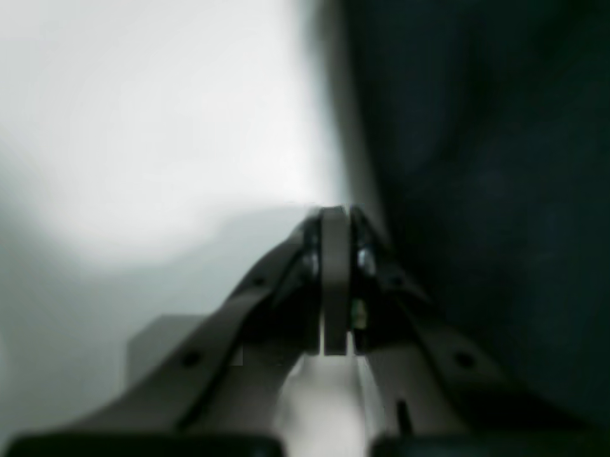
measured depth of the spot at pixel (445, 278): 11.1cm
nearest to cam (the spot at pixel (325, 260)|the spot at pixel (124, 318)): the spot at pixel (325, 260)
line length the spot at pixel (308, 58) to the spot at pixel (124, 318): 11.0cm
